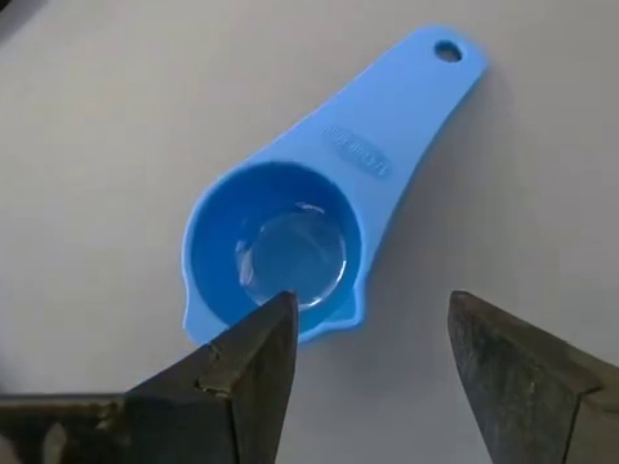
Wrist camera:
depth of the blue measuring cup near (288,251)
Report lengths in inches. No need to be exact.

6 inches

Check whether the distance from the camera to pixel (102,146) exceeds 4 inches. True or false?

True

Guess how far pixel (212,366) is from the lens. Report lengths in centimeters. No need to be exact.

7 centimeters

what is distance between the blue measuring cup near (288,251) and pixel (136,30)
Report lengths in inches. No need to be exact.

5 inches

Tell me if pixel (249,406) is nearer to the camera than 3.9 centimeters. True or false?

False

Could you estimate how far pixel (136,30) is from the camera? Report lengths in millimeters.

204 millimeters

